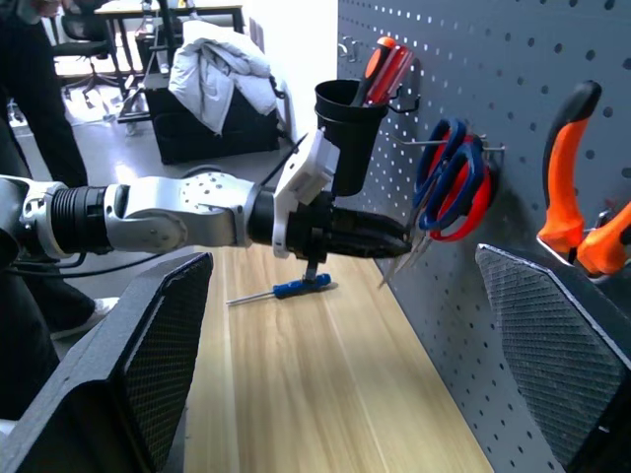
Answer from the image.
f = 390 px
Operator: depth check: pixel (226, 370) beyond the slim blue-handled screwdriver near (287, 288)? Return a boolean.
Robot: false
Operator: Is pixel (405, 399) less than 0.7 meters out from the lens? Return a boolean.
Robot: true
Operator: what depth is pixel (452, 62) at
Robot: 33.8 centimeters
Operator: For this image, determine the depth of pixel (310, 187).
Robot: 33.1 centimeters
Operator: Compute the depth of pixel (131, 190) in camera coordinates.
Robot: 36.1 centimeters
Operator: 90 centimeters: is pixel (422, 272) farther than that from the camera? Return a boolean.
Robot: false
